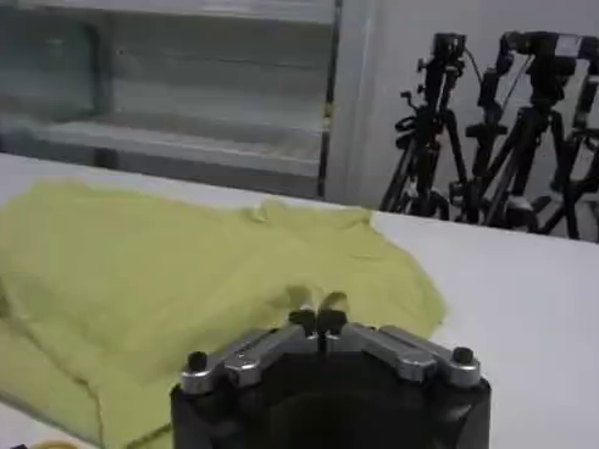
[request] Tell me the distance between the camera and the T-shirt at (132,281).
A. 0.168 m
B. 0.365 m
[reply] B
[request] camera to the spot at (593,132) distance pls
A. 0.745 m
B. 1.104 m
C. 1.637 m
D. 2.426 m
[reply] B
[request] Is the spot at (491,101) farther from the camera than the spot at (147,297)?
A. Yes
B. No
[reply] A
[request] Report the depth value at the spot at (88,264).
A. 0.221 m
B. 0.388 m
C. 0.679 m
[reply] B
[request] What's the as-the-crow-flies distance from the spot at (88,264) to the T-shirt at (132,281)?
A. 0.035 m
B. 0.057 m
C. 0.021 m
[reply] B
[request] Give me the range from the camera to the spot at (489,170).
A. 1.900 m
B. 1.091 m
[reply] B
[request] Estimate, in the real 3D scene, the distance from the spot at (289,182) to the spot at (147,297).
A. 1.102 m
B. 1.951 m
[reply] A
